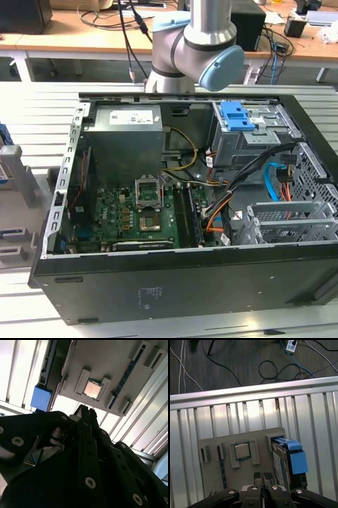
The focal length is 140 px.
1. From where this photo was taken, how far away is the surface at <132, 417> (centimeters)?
Approx. 36.5 centimeters.
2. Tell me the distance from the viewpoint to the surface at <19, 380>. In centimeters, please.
Approx. 30.8 centimeters.
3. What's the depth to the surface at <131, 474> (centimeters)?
Approx. 8.3 centimeters.
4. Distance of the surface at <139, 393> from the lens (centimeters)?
Approx. 32.9 centimeters.
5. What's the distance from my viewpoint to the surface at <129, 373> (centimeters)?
Approx. 27.2 centimeters.
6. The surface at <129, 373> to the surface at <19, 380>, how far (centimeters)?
Approx. 23.8 centimeters.
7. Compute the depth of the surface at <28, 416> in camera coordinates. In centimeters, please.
Approx. 9.2 centimeters.
